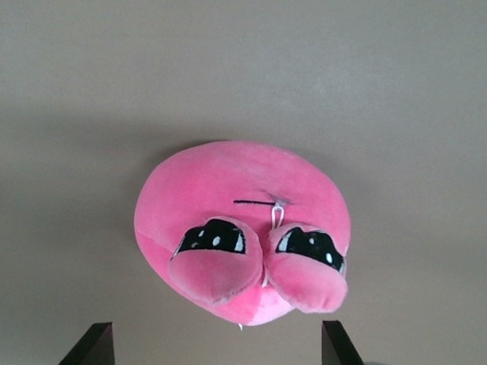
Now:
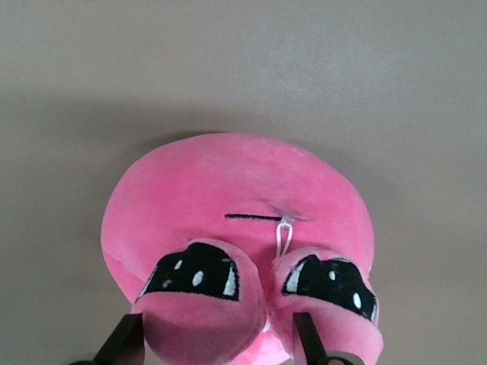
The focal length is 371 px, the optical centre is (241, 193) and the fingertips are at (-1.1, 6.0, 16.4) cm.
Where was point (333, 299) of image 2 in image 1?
[312, 255]
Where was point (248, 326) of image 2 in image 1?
[252, 270]
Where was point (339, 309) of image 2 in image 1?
[315, 261]
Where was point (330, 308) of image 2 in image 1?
[309, 260]
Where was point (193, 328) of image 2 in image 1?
[214, 271]
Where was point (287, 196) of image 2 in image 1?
[280, 187]
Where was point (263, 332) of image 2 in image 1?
[262, 285]
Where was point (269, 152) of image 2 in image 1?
[266, 155]
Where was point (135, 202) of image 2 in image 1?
[164, 192]
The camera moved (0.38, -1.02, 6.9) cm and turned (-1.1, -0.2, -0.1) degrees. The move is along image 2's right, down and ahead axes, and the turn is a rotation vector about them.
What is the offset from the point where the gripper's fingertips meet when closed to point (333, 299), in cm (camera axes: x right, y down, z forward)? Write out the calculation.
In image 1: (312, 255)
Lens distortion: small
Without the rotation = (312, 255) rotated by (1.1, 0.2, 0.1) degrees = (313, 248)
Disparity in y = 248 - 299 = -51 px
Pixels from centre = 248 - 193 = 55 px
Depth = (focal length * move down - pixels from centre * move ahead) / disparity = (371 * (-1.02) - 55 * 6.9) / (-51) = (-378.42 - 379.5) / (-51) = -757.92 / (-51) = 14.9 cm
Right of the camera = (x - centre x) * depth / focal length = (333 - 241) * 14.9 / 371 = 3.7 cm
Down from the camera = (y - centre y) * depth / focal length = (299 - 193) * 14.9 / 371 = 4.3 cm
Offset = (right, down, depth) - fingertips = (3.7, 4.3, 14.9) - (-1.1, 6.0, 16.4) = (4.8, -1.7, -1.5) cm
Between the fingers? maybe
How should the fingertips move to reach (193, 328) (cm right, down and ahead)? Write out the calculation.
In image 1: (214, 271)
Lens distortion: small
Without the rotation = (214, 271) rotated by (1.1, 0.2, 0.1) degrees = (215, 264)
Disparity in y = 264 - 328 = -64 px
Pixels from centre = 264 - 193 = 71 px
Depth = (focal length * move down - pixels from centre * move ahead) / disparity = (371 * (-1.02) - 71 * 6.9) / (-64) = (-378.42 - 489.9) / (-64) = -868.32 / (-64) = 13.6 cm
Right of the camera = (x - centre x) * depth / focal length = (193 - 241) * 13.6 / 371 = -1.8 cm
Down from the camera = (y - centre y) * depth / focal length = (328 - 193) * 13.6 / 371 = 4.9 cm
Offset = (right, down, depth) - fingertips = (-1.8, 4.9, 13.6) - (-1.1, 6.0, 16.4) = (-0.7, -1.1, -2.8) cm
Between the fingers? maybe
